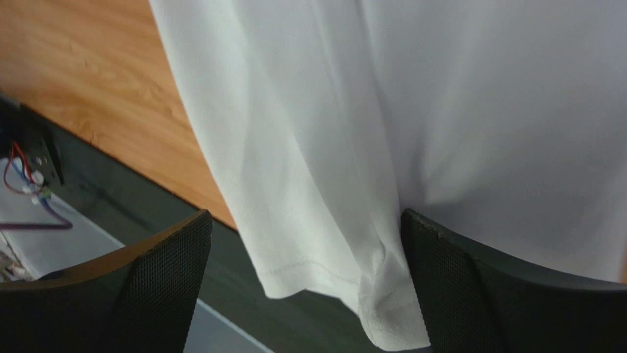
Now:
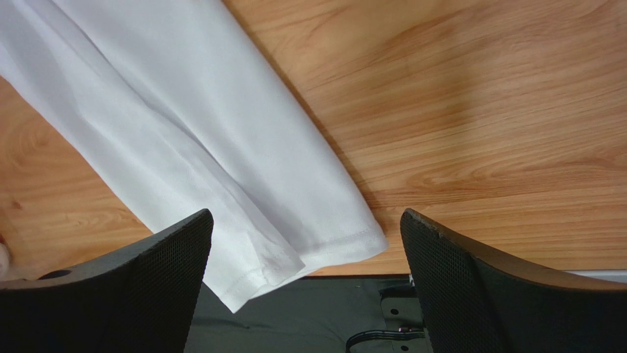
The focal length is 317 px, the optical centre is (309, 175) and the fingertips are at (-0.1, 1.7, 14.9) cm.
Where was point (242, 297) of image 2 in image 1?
[292, 287]
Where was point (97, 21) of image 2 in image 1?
out of view
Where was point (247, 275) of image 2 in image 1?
[312, 264]
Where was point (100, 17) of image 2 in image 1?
out of view
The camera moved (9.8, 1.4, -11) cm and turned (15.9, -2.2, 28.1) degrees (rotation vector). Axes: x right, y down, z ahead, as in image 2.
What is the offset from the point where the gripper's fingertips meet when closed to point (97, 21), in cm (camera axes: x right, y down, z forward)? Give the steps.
Match in image 1: out of view, so can't triangulate
Depth: about 22.2 cm
Right of the camera: about -15.0 cm
Down from the camera: about -11.0 cm
From the fingertips = (right, down, depth) - fingertips = (-15.0, -11.0, 22.2) - (-0.1, 1.7, 14.9) = (-14.9, -12.7, 7.3) cm
Between the fingers? no
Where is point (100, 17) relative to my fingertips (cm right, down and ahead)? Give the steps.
Match in image 1: out of view, so can't triangulate
Depth: about 22.1 cm
Right of the camera: about -14.8 cm
Down from the camera: about -11.2 cm
From the fingertips = (right, down, depth) - fingertips = (-14.8, -11.2, 22.1) - (-0.1, 1.7, 14.9) = (-14.7, -12.9, 7.2) cm
Between the fingers? no
